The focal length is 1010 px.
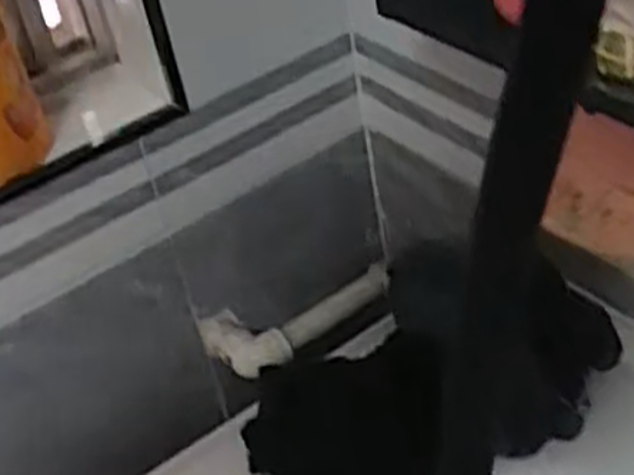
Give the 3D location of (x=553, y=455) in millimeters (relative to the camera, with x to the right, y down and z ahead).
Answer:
(170, 158, 711)

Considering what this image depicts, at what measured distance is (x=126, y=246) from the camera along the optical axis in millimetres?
903

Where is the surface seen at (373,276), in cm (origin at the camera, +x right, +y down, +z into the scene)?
(5.5, 3.7, 97.0)

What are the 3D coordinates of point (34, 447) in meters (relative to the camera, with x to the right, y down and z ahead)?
(-0.252, 0.189, 0.922)

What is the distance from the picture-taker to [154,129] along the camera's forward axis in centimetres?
86.0

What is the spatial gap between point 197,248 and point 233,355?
10.8cm

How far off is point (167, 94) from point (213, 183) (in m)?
0.094

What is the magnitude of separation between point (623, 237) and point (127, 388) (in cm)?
50.4

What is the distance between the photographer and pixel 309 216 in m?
1.025

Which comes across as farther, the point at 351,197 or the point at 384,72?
the point at 351,197

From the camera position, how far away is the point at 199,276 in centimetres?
96.8

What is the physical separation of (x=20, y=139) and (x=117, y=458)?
0.335m

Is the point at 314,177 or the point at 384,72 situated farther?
the point at 314,177

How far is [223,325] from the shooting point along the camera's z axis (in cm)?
100.8

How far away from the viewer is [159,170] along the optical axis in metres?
0.897

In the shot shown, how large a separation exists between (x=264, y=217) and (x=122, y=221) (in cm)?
16.6

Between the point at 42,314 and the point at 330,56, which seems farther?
the point at 330,56

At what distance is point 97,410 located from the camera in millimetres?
958

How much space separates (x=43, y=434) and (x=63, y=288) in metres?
0.145

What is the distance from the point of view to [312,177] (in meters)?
1.008

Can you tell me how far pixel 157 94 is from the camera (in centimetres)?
96.1
